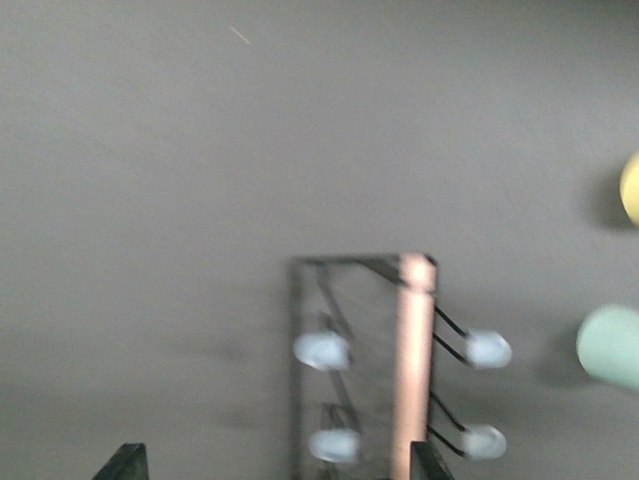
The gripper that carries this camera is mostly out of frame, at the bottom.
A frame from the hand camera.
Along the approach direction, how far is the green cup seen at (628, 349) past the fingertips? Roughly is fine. About 25cm.
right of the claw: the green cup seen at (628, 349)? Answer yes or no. Yes.
